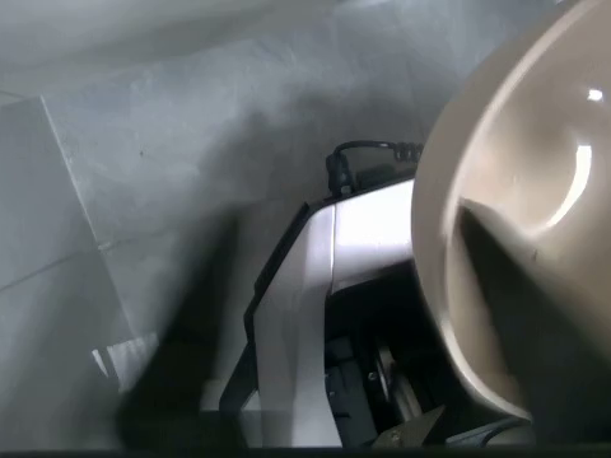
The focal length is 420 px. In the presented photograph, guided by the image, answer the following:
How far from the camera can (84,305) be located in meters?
0.61

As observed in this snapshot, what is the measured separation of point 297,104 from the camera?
0.64 m

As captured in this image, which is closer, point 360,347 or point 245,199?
point 360,347

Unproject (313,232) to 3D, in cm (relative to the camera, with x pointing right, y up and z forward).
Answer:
(0.9, -0.4, 45.4)

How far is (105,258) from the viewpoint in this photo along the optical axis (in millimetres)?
682

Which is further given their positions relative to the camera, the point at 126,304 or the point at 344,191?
the point at 126,304

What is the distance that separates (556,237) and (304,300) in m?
0.30

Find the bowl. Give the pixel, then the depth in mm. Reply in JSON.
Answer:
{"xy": [603, 166], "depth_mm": 193}

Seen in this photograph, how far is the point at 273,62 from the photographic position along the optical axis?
2.046ft

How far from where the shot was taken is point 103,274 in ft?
2.22

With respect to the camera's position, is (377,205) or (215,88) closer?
(377,205)

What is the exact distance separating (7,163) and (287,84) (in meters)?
0.39

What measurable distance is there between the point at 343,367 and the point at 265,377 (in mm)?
101

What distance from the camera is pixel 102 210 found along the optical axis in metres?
0.66

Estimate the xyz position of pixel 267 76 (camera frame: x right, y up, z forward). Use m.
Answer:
(-0.057, 0.229, 0.628)

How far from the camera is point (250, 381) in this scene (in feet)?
1.69

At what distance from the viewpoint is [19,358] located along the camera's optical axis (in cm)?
46.9

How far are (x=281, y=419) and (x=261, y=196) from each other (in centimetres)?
33.3
